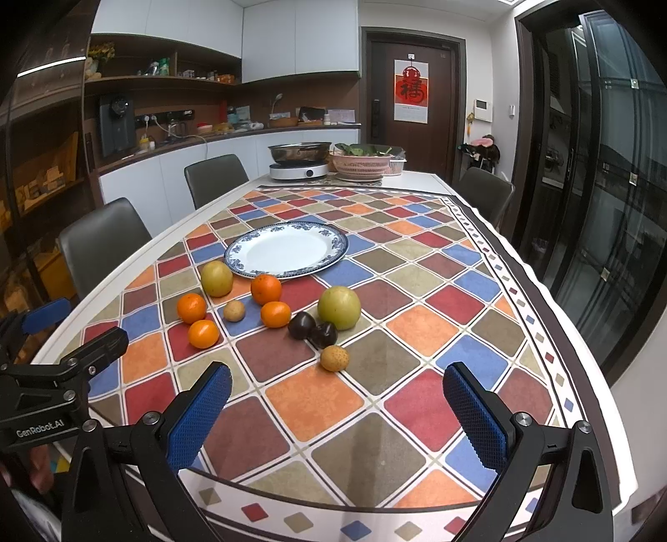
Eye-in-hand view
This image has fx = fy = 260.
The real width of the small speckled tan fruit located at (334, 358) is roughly 2.7 cm.
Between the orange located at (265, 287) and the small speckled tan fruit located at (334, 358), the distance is 12.9 cm.
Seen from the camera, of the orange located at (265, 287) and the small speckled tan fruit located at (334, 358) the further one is the orange.
